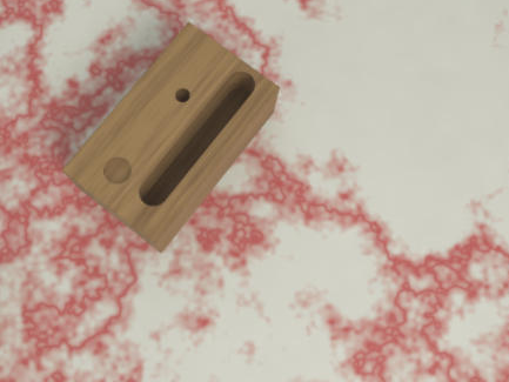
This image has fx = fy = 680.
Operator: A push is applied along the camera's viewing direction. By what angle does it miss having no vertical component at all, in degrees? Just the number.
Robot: 77
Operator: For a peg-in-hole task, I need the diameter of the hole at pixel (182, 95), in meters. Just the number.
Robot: 0.01
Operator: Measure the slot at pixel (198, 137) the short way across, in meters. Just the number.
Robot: 0.02
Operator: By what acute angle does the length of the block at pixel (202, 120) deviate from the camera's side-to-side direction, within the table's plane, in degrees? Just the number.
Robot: 53
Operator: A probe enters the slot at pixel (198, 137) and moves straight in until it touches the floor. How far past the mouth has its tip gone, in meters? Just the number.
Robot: 0.03
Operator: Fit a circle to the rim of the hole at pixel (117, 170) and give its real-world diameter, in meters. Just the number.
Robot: 0.02
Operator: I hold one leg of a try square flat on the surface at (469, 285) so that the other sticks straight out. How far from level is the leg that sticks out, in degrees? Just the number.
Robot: 90
